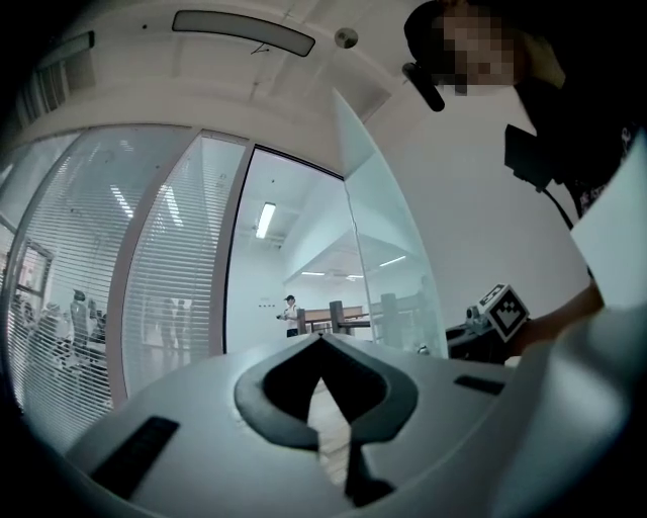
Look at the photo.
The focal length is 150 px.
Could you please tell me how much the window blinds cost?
I'm sorry, but the price of the blinds can't be determined from a photo.

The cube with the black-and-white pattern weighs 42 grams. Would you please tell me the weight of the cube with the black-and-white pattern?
The cube with the black-and-white pattern weighs 42 grams.

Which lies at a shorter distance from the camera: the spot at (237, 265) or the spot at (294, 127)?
the spot at (294, 127)

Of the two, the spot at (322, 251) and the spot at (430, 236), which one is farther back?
the spot at (322, 251)

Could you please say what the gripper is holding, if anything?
Nothing, as far as I can see

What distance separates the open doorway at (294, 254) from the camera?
roughly 11.9 ft

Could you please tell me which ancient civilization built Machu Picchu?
The Inca civilization

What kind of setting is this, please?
An indoor office-like space

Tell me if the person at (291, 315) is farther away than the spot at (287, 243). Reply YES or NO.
NO

